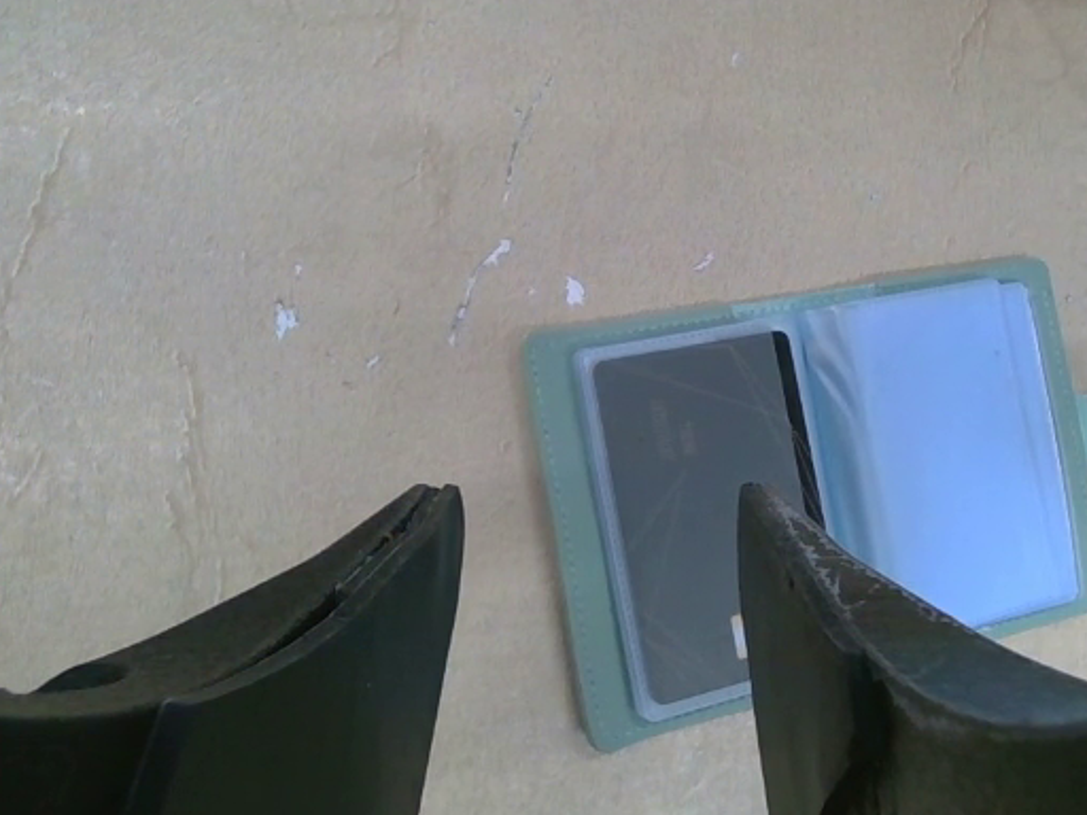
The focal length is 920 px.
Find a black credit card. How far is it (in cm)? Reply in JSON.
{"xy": [701, 419], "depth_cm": 23.3}
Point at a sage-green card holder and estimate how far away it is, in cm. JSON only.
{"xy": [877, 395], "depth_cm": 24.5}
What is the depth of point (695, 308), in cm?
24.2
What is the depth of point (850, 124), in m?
0.263
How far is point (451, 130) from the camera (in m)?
0.232
